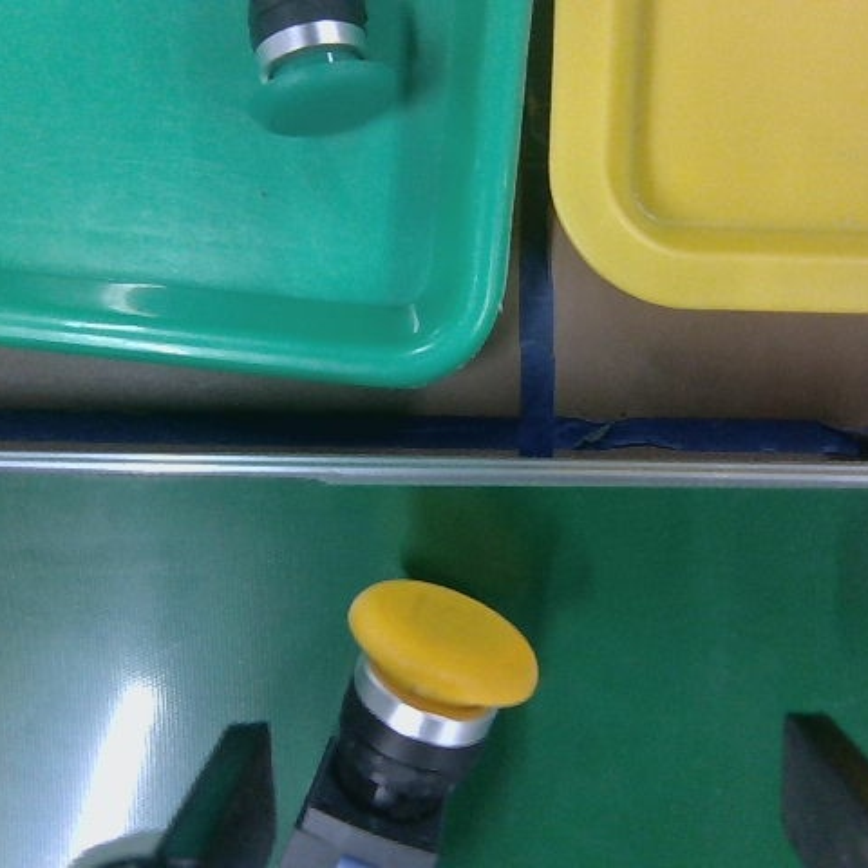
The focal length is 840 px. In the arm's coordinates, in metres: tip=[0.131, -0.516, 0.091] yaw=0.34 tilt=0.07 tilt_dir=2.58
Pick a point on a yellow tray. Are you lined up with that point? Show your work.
Yellow tray: pixel (764, 154)
Where the gripper would land: (520, 719)
Offset right in the picture ≈ 0.071 m
Offset up in the picture ≈ 0.129 m
Picture right, in the arm's axes = (cos(yaw), sin(yaw)) = (cos(0.34), sin(0.34)) = (0.943, 0.333)
Picture up, in the arm's axes = (-sin(yaw), cos(yaw)) = (-0.333, 0.943)
Move = offset right · picture right + offset up · picture up = 0.071 · (0.943, 0.333) + 0.129 · (-0.333, 0.943) = (0.024, 0.145) m
Goal = tip + move = (0.131, -0.516) + (0.024, 0.145) = (0.155, -0.371) m
Length of the move = √(0.024² + 0.145²) = 0.147 m
Lined up (within 0.02 m)? 0.147 ≥ 0.02, so no
